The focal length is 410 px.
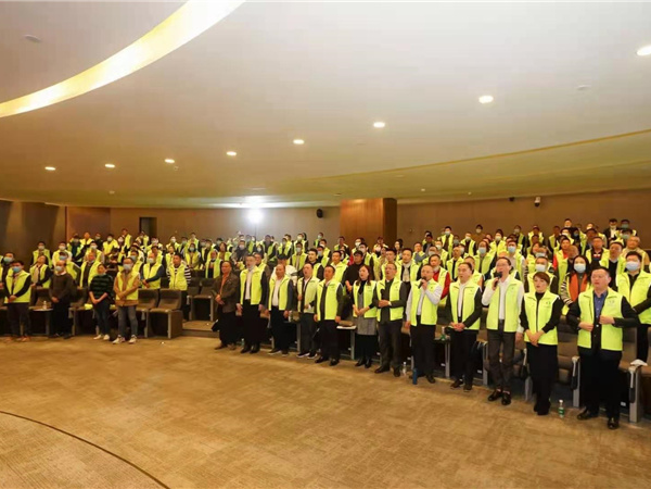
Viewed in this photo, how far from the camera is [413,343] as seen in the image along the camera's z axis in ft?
20.5

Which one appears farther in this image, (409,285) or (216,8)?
(409,285)

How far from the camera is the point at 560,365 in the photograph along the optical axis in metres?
4.94

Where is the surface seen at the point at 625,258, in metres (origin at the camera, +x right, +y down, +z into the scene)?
(4.39, 0.20, 5.61)

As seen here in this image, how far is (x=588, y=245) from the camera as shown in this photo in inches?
364

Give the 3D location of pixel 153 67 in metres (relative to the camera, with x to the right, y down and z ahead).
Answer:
(-1.72, -1.79, 4.37)

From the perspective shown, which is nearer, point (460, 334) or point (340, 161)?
point (460, 334)

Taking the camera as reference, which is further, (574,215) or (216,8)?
(574,215)

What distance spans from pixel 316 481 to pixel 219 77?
4.13 m

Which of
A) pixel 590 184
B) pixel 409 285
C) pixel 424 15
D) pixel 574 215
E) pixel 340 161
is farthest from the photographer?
pixel 574 215

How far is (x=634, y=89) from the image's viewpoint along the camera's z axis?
4450mm

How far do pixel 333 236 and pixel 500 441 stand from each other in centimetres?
1755

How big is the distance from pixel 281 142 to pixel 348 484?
18.8 ft

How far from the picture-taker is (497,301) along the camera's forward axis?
5276 millimetres

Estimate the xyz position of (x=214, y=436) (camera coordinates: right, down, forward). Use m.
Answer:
(-1.17, 2.05, 4.56)

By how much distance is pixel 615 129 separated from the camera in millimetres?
6080

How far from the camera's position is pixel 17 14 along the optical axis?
338 centimetres

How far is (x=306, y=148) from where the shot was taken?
7968 mm

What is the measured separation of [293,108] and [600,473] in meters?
5.27

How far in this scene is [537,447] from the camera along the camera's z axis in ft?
12.8

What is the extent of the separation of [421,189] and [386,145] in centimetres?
656

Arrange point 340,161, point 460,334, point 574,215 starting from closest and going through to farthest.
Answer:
point 460,334
point 340,161
point 574,215

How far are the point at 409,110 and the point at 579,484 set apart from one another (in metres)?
4.55
